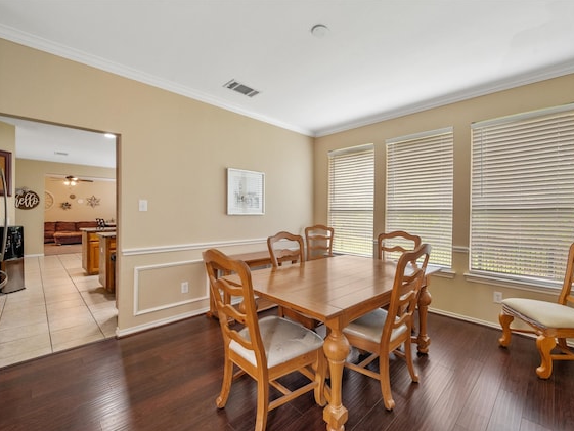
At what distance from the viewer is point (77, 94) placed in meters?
2.49

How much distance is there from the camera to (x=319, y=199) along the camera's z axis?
15.3 feet

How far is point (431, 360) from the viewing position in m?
2.21

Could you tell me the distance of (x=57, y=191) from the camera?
31.5ft

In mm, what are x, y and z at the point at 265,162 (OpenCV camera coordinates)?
(-307, -782, 3976)

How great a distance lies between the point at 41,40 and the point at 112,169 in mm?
7350

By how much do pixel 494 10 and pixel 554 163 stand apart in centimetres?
161

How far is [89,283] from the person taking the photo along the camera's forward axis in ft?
15.9

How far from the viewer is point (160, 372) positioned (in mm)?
2151

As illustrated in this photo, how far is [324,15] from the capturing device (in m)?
1.92

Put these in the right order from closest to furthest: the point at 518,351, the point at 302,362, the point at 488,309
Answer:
the point at 302,362, the point at 518,351, the point at 488,309

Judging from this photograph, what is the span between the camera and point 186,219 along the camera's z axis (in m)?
3.19

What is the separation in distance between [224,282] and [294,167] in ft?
10.2

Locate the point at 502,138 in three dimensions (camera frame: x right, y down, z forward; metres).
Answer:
(2.32, -0.82, 2.77)

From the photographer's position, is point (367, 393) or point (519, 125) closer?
point (367, 393)

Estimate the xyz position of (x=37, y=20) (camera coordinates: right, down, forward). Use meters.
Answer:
(-1.85, -1.44, 2.10)

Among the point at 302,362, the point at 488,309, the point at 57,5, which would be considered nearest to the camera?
the point at 302,362

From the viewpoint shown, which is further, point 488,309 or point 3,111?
point 488,309

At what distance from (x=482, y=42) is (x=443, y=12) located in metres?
0.59

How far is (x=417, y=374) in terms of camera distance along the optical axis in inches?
79.9

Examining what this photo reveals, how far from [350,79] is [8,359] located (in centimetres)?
399

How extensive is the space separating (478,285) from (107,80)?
14.3 ft

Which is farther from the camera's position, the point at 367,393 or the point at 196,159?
the point at 196,159
